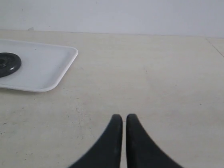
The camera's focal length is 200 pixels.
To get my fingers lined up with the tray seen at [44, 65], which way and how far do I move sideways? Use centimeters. 19.3 cm to the left
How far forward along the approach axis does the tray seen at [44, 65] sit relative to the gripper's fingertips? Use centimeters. around 35.1 cm
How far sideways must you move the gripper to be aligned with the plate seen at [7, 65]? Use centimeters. 26.0 cm to the left
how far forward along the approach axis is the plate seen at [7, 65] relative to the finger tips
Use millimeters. around 322 mm
